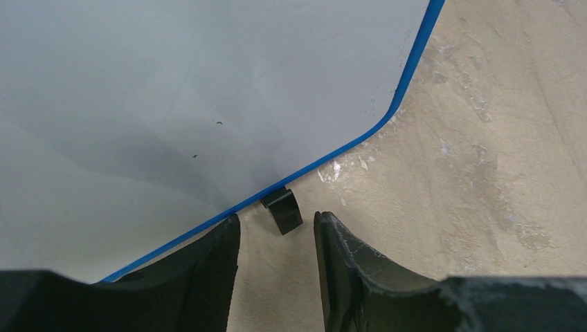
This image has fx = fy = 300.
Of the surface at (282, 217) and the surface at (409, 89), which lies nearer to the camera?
the surface at (282, 217)

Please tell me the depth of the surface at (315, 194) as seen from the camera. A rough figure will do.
17 centimeters

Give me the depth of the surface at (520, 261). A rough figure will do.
17 centimeters

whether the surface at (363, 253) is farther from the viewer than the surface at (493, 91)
no

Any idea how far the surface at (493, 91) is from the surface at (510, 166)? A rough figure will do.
5 centimeters

